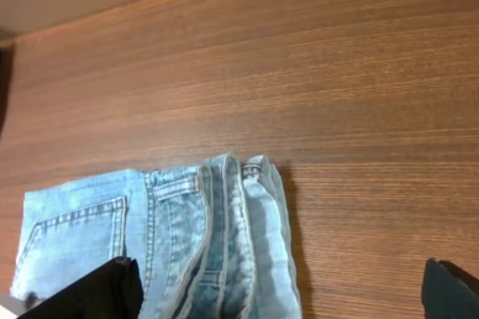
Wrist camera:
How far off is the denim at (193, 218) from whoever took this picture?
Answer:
328 millimeters
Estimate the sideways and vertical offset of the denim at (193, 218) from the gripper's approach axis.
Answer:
left by 74 millimeters / down by 130 millimeters
